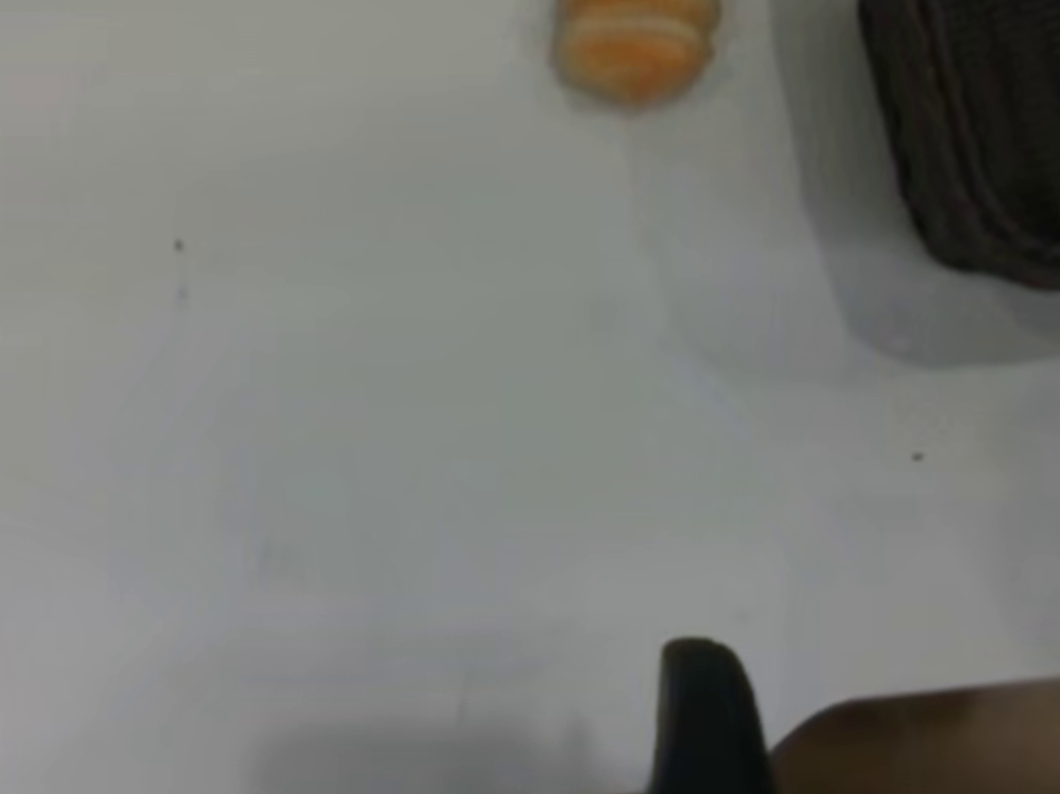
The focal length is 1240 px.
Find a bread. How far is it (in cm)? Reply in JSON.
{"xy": [637, 17], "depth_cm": 47.2}
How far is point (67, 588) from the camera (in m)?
0.469
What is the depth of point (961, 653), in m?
0.467
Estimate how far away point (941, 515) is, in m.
0.477
